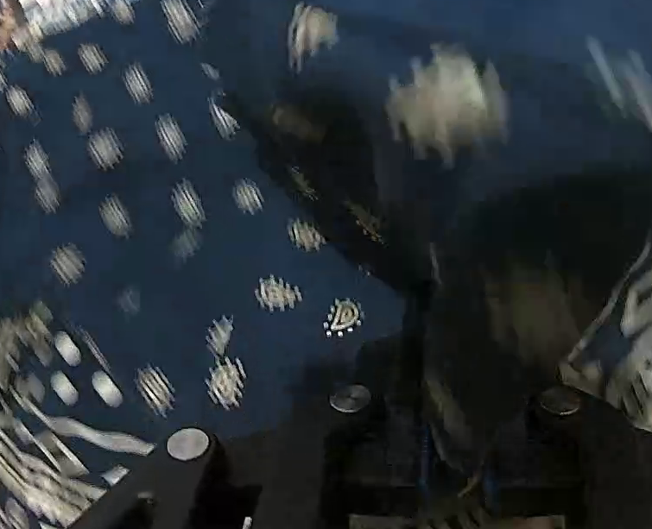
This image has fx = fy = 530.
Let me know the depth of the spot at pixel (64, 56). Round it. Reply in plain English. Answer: Maybe 0.22 m.
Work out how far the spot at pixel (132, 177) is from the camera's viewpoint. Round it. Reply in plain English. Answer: About 0.20 m.
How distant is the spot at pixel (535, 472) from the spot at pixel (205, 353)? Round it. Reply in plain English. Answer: About 0.13 m, straight-line.
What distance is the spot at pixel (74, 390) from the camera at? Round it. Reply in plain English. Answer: The spot at pixel (74, 390) sits about 0.19 m away.
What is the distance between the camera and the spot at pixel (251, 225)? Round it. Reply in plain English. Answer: Close to 0.19 m.
